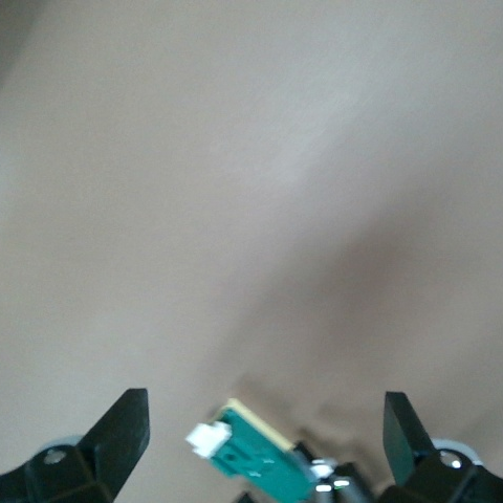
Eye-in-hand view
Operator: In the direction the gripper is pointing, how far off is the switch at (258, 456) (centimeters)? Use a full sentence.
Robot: Along the gripper's pointing direction, the switch at (258, 456) lies ahead of the fingertips by 21.1 centimeters.
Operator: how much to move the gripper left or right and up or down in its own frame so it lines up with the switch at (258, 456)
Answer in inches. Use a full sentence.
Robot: The sideways and vertical offset from the gripper's axis to the switch at (258, 456) is 1.0 inches to the left and 6.4 inches down.
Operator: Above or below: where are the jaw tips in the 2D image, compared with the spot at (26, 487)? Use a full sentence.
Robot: In the 2D image, the jaw tips are above the spot at (26, 487).
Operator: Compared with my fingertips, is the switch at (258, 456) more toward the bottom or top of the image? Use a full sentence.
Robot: The switch at (258, 456) is nearer the bottom of the image than the fingertips.
